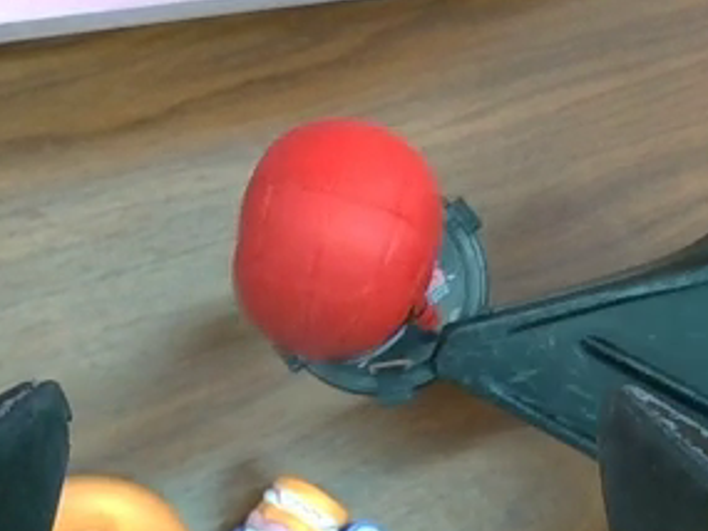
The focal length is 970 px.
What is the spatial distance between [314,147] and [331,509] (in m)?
0.158

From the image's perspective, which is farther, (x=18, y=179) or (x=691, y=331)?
(x=18, y=179)

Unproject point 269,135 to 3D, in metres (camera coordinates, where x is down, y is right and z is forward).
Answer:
(-0.046, -0.029, 0.340)

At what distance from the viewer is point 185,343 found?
31.8 cm

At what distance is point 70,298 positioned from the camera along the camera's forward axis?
30.9 cm

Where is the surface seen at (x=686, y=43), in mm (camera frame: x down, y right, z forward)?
(-95, 142, 406)

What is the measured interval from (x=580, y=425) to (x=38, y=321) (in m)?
0.171

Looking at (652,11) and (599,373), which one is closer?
(599,373)

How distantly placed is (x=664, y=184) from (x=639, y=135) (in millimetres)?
23

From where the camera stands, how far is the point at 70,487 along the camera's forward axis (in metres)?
0.279

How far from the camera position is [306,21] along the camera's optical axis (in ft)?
1.157

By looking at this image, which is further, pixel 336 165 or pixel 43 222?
pixel 43 222

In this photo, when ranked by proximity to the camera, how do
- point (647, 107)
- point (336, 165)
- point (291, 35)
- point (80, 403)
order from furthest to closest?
1. point (647, 107)
2. point (291, 35)
3. point (80, 403)
4. point (336, 165)

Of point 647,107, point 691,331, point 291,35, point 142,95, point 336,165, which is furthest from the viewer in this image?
point 647,107

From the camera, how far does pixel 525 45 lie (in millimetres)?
380

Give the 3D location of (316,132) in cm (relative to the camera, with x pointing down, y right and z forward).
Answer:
(-2.2, -0.6, 16.0)

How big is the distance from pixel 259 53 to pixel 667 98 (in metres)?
0.172

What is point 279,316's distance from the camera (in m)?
0.162

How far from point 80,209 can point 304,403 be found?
97 mm

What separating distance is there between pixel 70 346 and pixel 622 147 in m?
0.224

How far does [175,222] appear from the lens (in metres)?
0.324

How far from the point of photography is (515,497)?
0.343 m

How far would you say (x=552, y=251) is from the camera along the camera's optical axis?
1.203 feet
